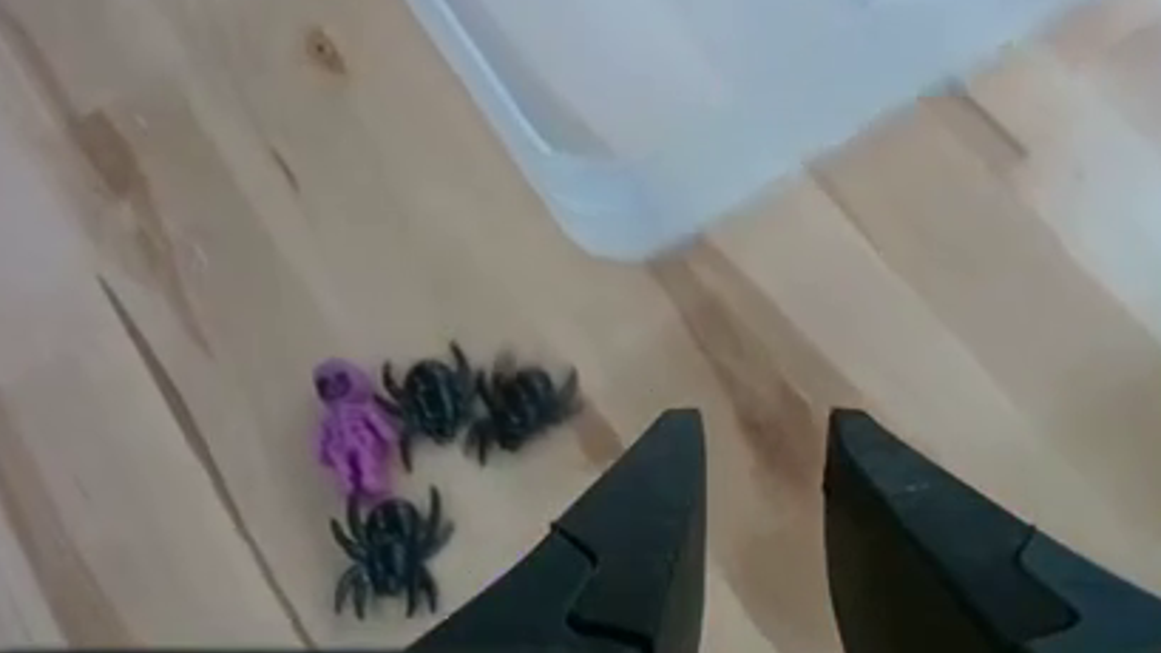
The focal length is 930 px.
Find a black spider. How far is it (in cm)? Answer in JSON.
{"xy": [430, 398], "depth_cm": 23.3}
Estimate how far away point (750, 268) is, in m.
0.25
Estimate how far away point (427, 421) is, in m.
0.23
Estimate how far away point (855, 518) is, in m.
0.09
